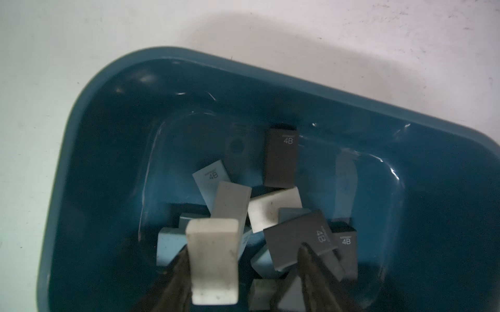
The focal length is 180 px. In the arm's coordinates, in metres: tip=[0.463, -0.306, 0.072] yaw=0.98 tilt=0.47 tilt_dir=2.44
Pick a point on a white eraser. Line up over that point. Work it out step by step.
White eraser: pixel (213, 259)
Where the gripper would land: (244, 218)
Gap right in the picture ≈ -0.016 m
Gap up in the picture ≈ 0.006 m, after correcting for the viewing angle (in raw pixels, the point is below the landing spot)
Picture right, in the arm's axes = (cos(yaw), sin(yaw)) = (cos(0.98), sin(0.98)) = (0.557, 0.830)
Picture up, in the arm's axes = (-sin(yaw), cos(yaw)) = (-0.830, 0.557)
Move = gap right · picture right + gap up · picture up = -0.016 · (0.557, 0.830) + 0.006 · (-0.830, 0.557) = (-0.014, -0.010) m
Target = tip + move = (0.463, -0.306) + (-0.014, -0.010) = (0.449, -0.316) m
Distance to move = √((-0.014)² + (-0.010)²) = 0.017 m
Already lined up (within 0.02 m)? 0.017 < 0.02, so yes
